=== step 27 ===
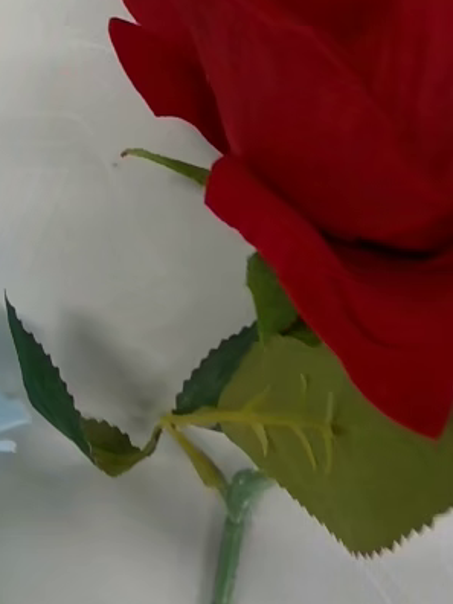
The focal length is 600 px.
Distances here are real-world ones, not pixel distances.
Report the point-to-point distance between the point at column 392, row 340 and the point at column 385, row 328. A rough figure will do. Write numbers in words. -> two millimetres
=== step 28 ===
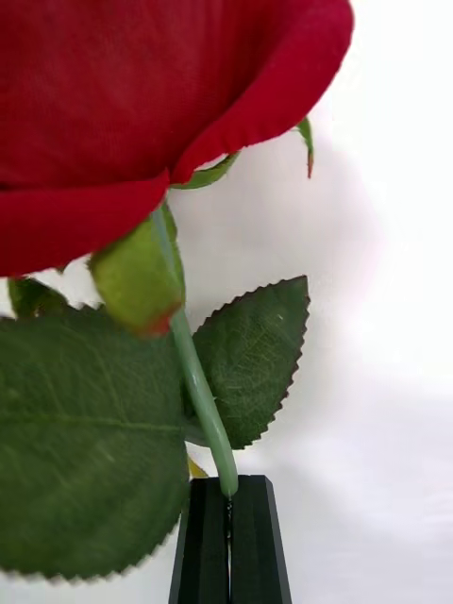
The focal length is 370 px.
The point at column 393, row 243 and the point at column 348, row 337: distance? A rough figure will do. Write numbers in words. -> thirty-four millimetres
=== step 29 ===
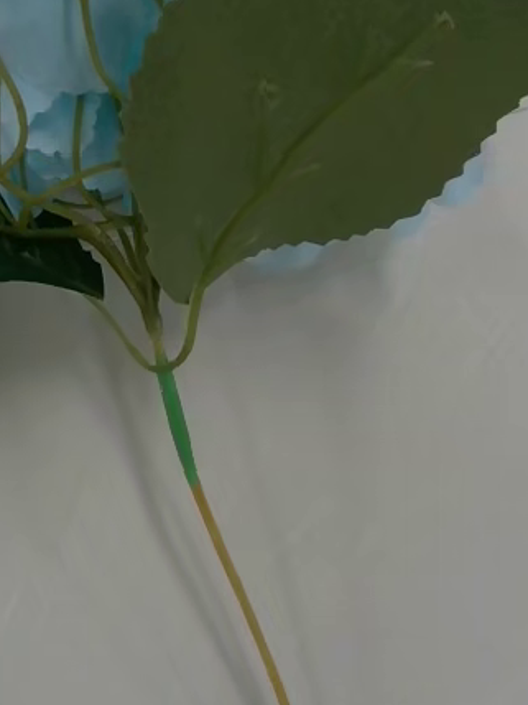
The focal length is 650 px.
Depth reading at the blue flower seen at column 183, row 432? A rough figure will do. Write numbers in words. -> one hundred ninety-three millimetres
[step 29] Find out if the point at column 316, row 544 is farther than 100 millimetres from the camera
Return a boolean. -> true
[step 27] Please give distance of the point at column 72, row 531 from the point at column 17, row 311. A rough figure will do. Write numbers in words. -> sixty-seven millimetres
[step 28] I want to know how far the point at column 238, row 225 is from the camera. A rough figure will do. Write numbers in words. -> one hundred twenty-five millimetres
